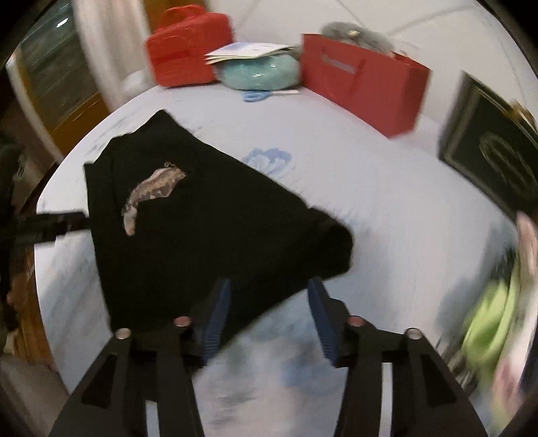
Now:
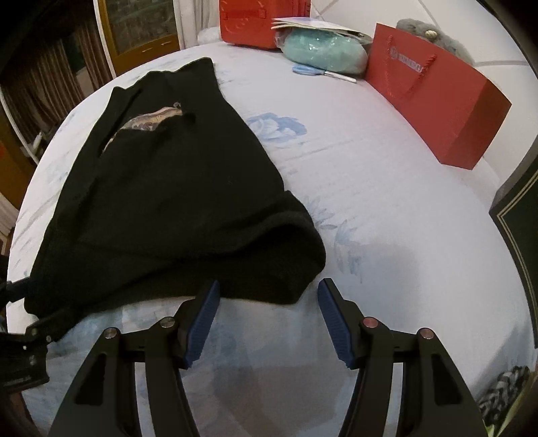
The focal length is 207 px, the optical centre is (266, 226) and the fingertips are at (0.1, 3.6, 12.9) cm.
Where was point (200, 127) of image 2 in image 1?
[209, 178]
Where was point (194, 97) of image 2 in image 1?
[181, 152]
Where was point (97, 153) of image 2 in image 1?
[122, 231]
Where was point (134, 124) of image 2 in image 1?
[140, 194]
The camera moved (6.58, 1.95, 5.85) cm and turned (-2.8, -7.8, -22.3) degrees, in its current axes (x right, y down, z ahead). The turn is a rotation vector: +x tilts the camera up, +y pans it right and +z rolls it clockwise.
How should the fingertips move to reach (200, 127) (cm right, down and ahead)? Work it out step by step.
Same point in image 1: (209, 178)
Lens distortion: too large to triangulate
Depth ≈ 19.6 cm
Right of the camera ≈ -7.1 cm
Down from the camera ≈ -10.7 cm
From the fingertips = (right, down, depth) - fingertips = (-7.1, -10.7, 19.6) - (0.1, 3.6, 12.9) = (-7.2, -14.3, 6.7) cm
Between the fingers? no
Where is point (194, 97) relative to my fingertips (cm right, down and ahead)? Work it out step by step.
Same point in image 1: (181, 152)
Lens distortion: too large to triangulate
Depth ≈ 23.9 cm
Right of the camera ≈ -10.3 cm
Down from the camera ≈ -18.4 cm
From the fingertips = (right, down, depth) - fingertips = (-10.3, -18.4, 23.9) - (0.1, 3.6, 12.9) = (-10.4, -22.0, 11.0) cm
Between the fingers? no
